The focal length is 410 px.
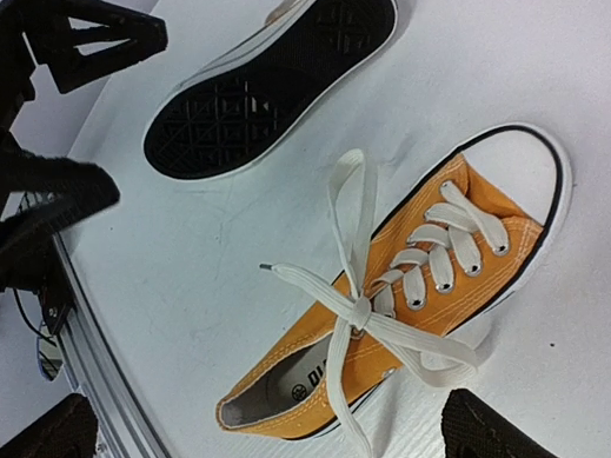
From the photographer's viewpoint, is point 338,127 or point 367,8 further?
point 338,127

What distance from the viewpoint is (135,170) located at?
0.454m

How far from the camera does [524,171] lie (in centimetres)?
18.6

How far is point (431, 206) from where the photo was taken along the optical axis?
0.700ft

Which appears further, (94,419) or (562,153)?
(562,153)

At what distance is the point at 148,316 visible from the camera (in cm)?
38.4

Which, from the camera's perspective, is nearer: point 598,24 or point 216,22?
point 598,24

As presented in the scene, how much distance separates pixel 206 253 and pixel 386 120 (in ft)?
0.631

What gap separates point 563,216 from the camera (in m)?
0.199

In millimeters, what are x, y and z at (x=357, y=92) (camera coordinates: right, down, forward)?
(42, -106, 305)

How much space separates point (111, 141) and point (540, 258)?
522mm

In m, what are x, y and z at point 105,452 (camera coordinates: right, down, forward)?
(-0.210, 0.246, 0.357)

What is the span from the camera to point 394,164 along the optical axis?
0.905 ft

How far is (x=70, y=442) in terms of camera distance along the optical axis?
3.03 inches

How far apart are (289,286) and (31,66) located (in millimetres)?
227

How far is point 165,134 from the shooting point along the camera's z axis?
314mm

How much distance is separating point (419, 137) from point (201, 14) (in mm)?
354

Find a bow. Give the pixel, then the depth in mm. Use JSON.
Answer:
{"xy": [354, 310], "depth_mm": 189}
